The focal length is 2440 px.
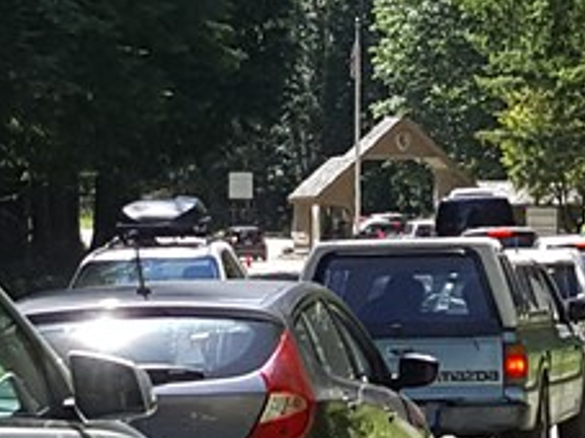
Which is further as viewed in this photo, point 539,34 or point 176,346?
point 539,34

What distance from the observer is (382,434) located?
1222 centimetres

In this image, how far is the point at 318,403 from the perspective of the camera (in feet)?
36.4

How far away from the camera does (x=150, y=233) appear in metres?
29.7

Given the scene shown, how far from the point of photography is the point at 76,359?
6.64 m

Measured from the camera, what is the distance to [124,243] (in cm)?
2528

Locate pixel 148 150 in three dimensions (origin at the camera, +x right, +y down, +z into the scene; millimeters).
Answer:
(-3342, -1584, 57180)

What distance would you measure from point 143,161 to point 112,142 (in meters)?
8.86

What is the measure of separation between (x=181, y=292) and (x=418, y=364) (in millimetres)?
1420

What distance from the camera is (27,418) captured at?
6.23m

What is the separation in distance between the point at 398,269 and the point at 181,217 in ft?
51.5

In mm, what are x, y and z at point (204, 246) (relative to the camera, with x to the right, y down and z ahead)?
(-881, 274, 24772)

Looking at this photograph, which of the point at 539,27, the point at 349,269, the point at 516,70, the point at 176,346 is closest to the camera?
the point at 176,346

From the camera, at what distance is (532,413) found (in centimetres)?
1866

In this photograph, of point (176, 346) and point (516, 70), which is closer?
point (176, 346)

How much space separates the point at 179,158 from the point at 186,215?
2748 centimetres

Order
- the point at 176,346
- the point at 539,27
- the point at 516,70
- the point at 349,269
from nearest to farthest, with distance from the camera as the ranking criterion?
the point at 176,346
the point at 349,269
the point at 539,27
the point at 516,70

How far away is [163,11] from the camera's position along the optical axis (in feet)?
157

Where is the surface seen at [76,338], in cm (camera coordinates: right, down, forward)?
(-101, 56, 1149)

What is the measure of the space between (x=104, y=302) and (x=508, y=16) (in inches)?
2041

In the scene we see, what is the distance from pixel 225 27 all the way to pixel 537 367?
32.2m

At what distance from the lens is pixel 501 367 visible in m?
18.2

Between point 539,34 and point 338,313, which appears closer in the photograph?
point 338,313
